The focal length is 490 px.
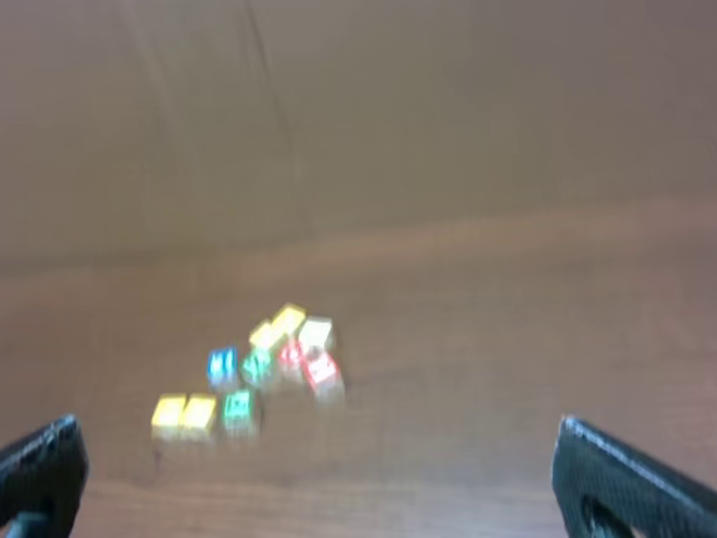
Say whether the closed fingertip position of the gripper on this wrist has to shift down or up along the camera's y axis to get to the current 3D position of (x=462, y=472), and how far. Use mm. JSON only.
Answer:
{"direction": "down", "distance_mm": 132}

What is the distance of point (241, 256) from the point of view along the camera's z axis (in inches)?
27.99

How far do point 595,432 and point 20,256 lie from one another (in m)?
0.94

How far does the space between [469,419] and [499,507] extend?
3.13 inches

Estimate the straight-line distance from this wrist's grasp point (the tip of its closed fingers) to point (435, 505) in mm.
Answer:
336

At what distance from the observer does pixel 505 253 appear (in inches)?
23.89

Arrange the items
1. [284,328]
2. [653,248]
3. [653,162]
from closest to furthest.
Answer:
[284,328], [653,248], [653,162]

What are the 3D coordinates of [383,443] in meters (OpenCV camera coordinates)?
(0.021, 0.155, 0.436)

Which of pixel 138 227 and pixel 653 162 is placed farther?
pixel 138 227

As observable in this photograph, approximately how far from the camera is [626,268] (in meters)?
0.55

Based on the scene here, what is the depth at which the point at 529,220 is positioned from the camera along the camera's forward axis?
25.54 inches

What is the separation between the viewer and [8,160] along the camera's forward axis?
0.66 metres

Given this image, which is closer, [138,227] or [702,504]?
[702,504]

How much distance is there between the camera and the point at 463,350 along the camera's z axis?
19.71 inches

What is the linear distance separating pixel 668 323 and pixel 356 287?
1.060 feet

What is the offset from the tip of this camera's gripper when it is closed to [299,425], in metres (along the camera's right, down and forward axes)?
(-0.049, 0.116, 0.369)

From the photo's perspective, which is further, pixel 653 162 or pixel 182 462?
pixel 653 162

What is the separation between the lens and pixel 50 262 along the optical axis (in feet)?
2.58

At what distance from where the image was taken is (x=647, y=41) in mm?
522

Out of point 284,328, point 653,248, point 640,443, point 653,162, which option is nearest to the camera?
point 640,443

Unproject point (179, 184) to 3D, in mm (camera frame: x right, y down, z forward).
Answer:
(-252, -119, 665)

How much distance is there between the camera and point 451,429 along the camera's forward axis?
435mm

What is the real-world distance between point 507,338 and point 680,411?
5.89 inches

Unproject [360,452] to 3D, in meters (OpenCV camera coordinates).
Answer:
(0.001, 0.163, 0.433)

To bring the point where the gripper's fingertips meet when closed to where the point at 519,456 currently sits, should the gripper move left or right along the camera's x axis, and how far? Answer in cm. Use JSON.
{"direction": "right", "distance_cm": 13.8}

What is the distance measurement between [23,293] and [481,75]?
2.484 ft
